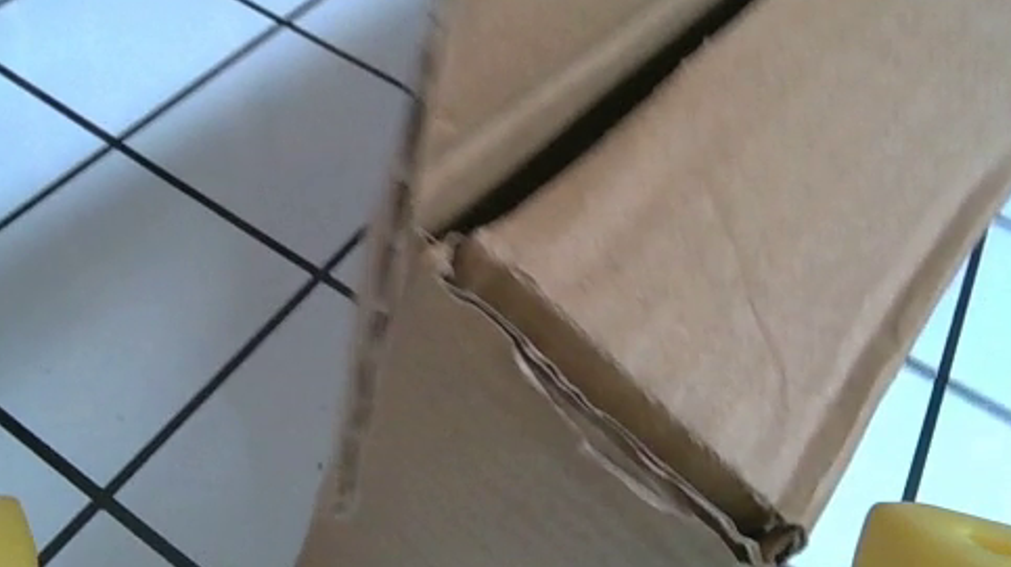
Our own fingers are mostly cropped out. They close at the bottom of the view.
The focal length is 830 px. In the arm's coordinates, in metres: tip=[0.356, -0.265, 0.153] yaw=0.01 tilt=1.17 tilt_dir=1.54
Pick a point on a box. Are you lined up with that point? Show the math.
Box: pixel (656, 279)
Going straight down, the gripper lands: below the picture
Error right in the picture ≈ 0.021 m
Error up in the picture ≈ 0.022 m
Picture right, in the arm's axes = (cos(yaw), sin(yaw)) = (cos(0.01), sin(0.01)) = (1.000, 0.010)
Picture up, in the arm's axes = (-sin(yaw), cos(yaw)) = (-0.010, 1.000)
Move = error right × picture right + error up × picture up = 0.021 × (1.000, 0.010) + 0.022 × (-0.010, 1.000) = (0.021, 0.022) m
New position = tip + move = (0.356, -0.265) + (0.021, 0.022) = (0.377, -0.243) m
Distance to move = √(0.021² + 0.022²) = 0.030 m
Lined up (within 0.02 m)? 0.030 ≥ 0.02, so no
